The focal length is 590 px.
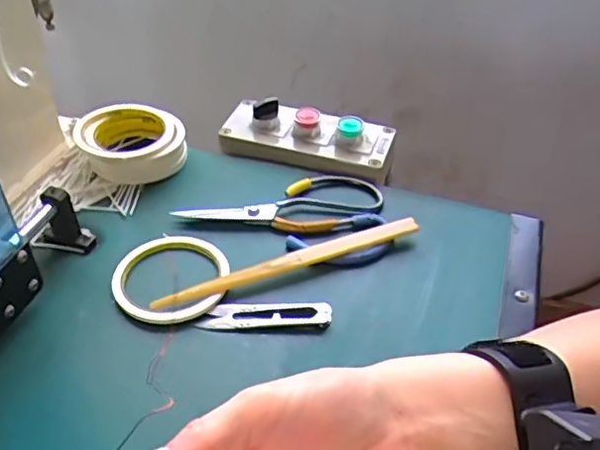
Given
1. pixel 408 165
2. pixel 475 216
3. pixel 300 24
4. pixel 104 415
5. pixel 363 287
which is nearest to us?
pixel 104 415

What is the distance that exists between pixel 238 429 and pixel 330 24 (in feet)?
2.82

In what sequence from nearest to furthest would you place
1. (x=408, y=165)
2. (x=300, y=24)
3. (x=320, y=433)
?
(x=320, y=433)
(x=300, y=24)
(x=408, y=165)

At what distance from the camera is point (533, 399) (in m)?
0.26

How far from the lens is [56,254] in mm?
500

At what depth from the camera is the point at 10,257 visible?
1.334 ft

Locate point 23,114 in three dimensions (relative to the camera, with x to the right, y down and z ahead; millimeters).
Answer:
(-248, -99, 526)

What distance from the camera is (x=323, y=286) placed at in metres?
0.47

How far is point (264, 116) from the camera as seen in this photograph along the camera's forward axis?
0.62 m

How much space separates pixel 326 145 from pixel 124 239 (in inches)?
8.72

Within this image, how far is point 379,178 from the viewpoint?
578 mm

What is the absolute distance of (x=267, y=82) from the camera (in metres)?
1.36

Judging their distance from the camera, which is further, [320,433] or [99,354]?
[99,354]

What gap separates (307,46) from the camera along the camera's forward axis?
113.5 centimetres

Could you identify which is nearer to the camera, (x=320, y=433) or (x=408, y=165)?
(x=320, y=433)

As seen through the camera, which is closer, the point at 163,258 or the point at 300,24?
the point at 163,258

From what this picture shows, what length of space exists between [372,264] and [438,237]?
68 mm

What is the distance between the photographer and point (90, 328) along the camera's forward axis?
1.468 feet

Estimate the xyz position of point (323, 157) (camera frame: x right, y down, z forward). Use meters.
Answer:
(0.024, -0.069, 0.596)

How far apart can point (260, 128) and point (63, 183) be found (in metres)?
0.20

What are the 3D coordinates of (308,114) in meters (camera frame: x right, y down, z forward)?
(0.009, -0.112, 0.596)

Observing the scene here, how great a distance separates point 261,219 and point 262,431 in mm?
316

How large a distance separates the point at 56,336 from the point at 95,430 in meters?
0.08
